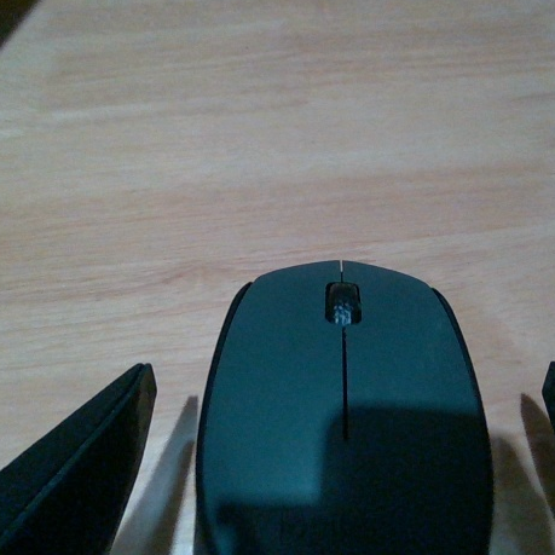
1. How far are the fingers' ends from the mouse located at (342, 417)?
0.014 m
